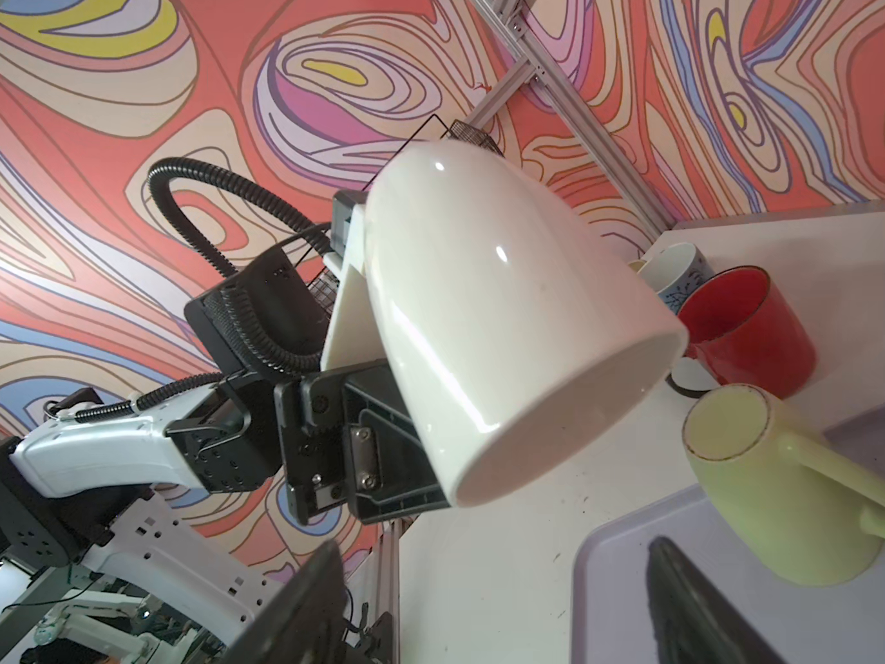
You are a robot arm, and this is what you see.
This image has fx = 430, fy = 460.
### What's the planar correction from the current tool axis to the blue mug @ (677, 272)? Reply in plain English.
In gripper coordinates, pointing the fingers straight at the blue mug @ (677, 272) calls for a shift of 20.8cm right and 8.2cm down.

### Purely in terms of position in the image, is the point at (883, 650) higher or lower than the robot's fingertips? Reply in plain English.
In the image, the point at (883, 650) appears lower than the robot's fingertips.

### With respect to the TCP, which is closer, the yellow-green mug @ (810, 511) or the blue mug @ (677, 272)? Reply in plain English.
Measured against the yellow-green mug @ (810, 511) and the blue mug @ (677, 272), the gripper tips sit closer to the yellow-green mug.

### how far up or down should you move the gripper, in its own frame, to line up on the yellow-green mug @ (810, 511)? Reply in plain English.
For the arm to point straight at the yellow-green mug @ (810, 511), its up/down shift in the end effector's frame is 11.6cm down.

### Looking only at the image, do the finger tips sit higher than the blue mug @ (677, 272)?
No.

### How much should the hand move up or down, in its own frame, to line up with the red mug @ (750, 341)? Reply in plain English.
For the arm to point straight at the red mug @ (750, 341), its up/down shift in the gripper's frame is 9.0cm down.

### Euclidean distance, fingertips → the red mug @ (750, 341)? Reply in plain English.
Measured from the fingertips, the red mug @ (750, 341) is 33.9cm away.

